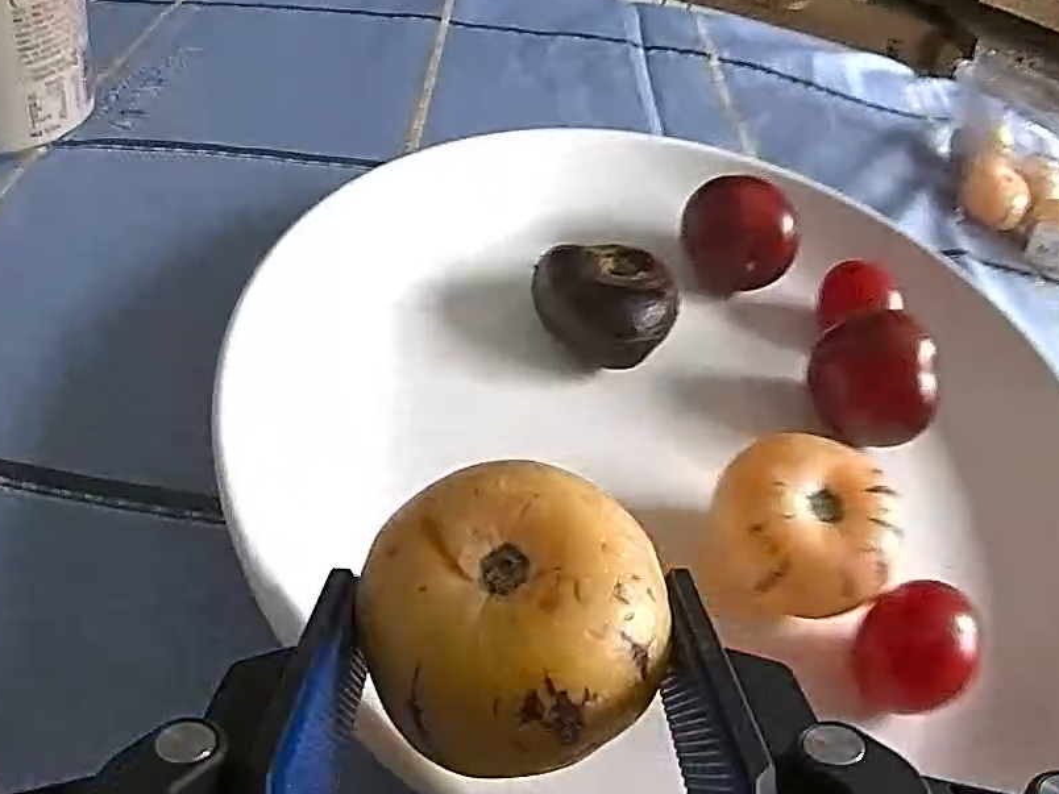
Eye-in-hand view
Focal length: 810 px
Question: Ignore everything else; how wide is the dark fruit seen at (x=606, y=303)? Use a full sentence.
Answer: A grasp on the dark fruit seen at (x=606, y=303) requires a jaw opening of about 4.1 centimetres.

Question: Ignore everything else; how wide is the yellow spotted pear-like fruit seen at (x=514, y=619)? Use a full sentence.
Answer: A grasp on the yellow spotted pear-like fruit seen at (x=514, y=619) requires a jaw opening of about 4.2 centimetres.

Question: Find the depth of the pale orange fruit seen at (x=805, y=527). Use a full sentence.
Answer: By my estimate, the pale orange fruit seen at (x=805, y=527) is 16.7 centimetres from the camera.

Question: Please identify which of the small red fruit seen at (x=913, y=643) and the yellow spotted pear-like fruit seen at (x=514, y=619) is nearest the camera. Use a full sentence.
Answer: Comparing the small red fruit seen at (x=913, y=643) and the yellow spotted pear-like fruit seen at (x=514, y=619), the smaller distance from the camera belongs to the yellow spotted pear-like fruit.

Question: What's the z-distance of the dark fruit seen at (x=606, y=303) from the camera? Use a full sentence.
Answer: By my estimate, the dark fruit seen at (x=606, y=303) is 22.4 centimetres from the camera.

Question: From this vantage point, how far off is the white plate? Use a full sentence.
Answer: The z-distance from the camera to the white plate is 22.1 centimetres.

